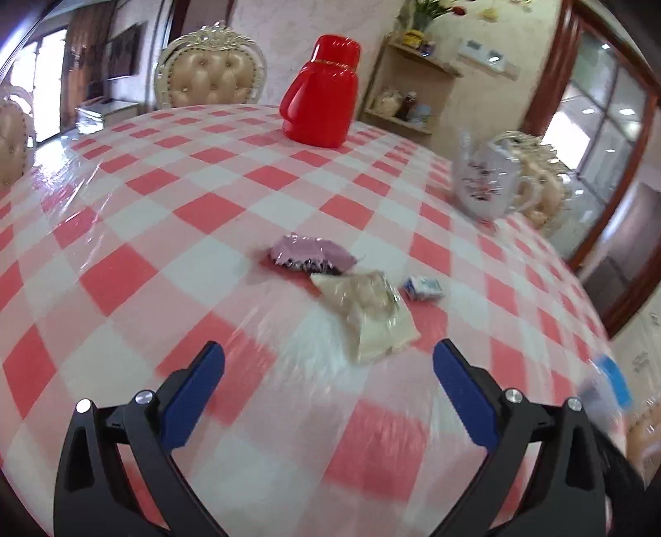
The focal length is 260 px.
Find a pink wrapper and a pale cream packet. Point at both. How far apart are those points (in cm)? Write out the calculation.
Pink wrapper: at (310, 257), depth ≈ 19.6 cm
Pale cream packet: at (368, 310), depth ≈ 17.9 cm
Offset across the image ≈ 5.7 cm
Depth offset = 19.6 - 17.9 = 1.7 cm
Straight-line distance = √(offset across the image² + depth offset²) = √(5.7² + 1.7²) = 5.9 cm
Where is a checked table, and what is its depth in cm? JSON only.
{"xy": [124, 231], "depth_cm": 17.8}
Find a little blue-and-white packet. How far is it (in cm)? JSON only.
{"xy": [424, 288], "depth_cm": 21.6}
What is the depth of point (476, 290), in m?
0.259
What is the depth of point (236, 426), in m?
0.111
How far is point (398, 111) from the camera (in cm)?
100.7
